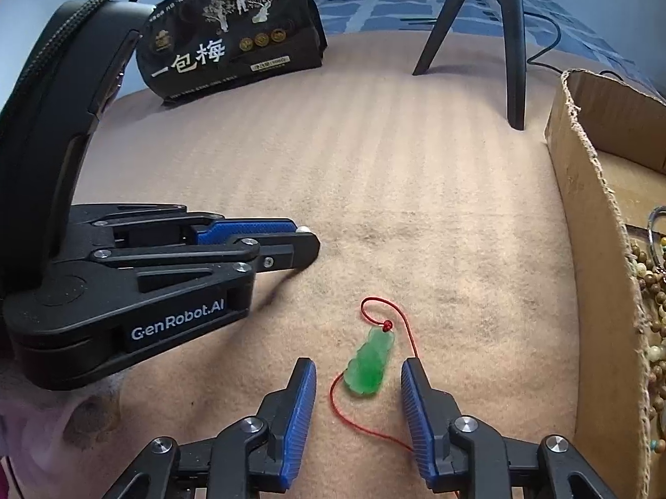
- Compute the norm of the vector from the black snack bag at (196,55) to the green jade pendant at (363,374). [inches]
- Close to 15.4 inches.
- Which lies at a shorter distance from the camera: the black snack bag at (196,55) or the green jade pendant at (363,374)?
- That would be the green jade pendant.
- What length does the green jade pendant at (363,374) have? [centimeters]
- I make the green jade pendant at (363,374) about 3.2 centimeters.
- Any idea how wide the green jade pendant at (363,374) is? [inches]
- 0.6 inches
